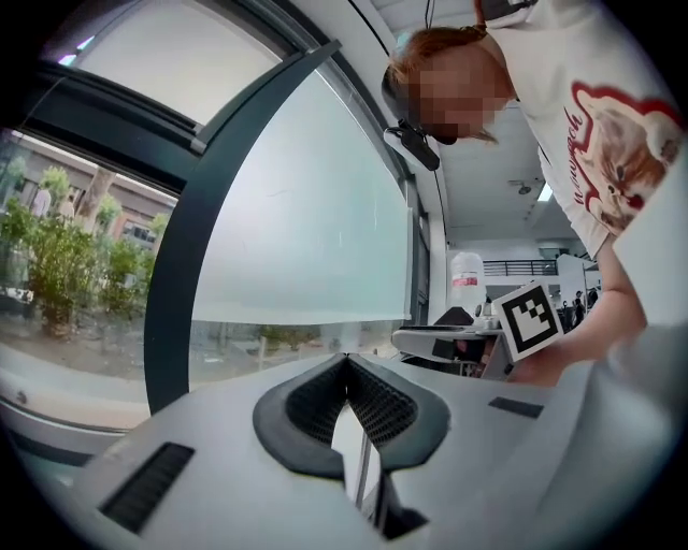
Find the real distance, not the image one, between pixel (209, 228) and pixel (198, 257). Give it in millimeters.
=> 59 mm.
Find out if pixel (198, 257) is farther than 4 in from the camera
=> Yep.
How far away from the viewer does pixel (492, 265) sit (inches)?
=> 165.5 in.
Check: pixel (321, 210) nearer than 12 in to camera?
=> Nope.
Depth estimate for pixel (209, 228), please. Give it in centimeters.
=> 24.7 cm.
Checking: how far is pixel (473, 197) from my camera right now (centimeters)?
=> 250.6 cm.
